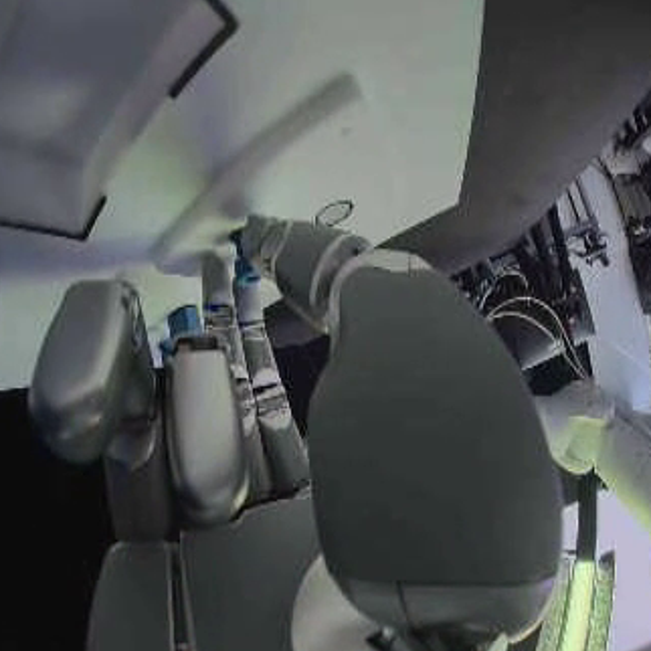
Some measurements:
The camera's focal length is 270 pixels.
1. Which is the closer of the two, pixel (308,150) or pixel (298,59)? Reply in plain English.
Pixel (298,59) is closer to the camera.
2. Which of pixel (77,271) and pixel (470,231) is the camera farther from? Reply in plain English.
It's pixel (470,231).
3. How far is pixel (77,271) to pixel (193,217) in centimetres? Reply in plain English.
The distance is about 6.2 centimeters.
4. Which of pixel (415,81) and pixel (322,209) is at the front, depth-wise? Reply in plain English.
Pretty sure it's pixel (415,81).
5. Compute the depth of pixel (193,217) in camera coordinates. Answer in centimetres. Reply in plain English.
10.3 centimeters.
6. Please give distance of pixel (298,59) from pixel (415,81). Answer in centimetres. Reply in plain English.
That's roughly 4.7 centimeters.
